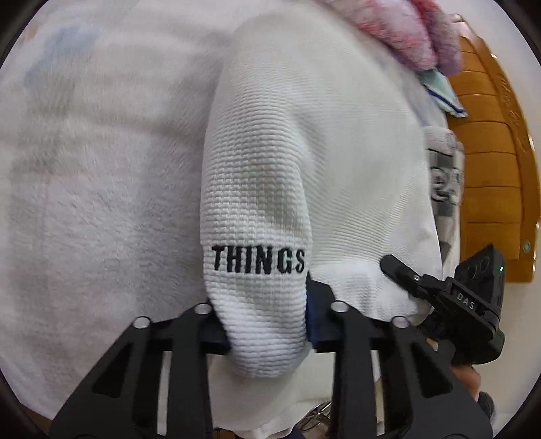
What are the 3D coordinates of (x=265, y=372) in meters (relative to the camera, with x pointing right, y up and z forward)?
(-0.002, -0.068, 0.073)

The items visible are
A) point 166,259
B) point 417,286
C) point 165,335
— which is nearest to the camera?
point 165,335

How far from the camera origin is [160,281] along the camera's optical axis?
0.115 metres

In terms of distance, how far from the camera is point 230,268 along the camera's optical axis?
8.2 cm

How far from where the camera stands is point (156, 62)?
0.357 ft

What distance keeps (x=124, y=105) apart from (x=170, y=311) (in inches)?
5.73

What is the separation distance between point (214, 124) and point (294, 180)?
0.051m

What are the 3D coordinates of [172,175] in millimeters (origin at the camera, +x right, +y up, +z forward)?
(-64, 28, 124)

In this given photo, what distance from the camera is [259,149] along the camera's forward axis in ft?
0.283

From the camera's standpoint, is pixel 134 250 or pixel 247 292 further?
pixel 134 250

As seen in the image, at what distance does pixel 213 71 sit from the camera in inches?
5.35

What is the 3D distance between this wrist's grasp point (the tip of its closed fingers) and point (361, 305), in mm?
83

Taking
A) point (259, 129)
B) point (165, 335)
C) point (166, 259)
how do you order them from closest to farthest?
1. point (165, 335)
2. point (259, 129)
3. point (166, 259)

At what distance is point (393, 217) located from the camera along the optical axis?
7.36 inches

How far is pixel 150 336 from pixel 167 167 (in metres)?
0.102

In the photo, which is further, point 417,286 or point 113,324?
point 417,286

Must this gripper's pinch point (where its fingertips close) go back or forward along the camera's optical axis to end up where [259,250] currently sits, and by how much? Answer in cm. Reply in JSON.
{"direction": "back", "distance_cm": 4.8}

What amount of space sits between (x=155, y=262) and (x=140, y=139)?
8.0 centimetres

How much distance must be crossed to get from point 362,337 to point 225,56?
0.712 feet

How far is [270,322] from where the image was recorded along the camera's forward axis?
0.079 meters

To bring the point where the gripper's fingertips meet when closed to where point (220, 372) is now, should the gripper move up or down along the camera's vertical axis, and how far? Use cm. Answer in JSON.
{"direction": "down", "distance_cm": 9.1}

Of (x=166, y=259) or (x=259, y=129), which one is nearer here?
(x=259, y=129)

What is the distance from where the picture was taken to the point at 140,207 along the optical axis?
0.111 metres

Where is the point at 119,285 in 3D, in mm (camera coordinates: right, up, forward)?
(-93, -42, 98)

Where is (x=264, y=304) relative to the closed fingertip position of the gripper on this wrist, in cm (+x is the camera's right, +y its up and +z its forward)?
(-0.2, -0.1, -5.0)

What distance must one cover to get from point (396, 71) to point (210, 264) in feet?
2.133

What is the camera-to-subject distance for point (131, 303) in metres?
0.102
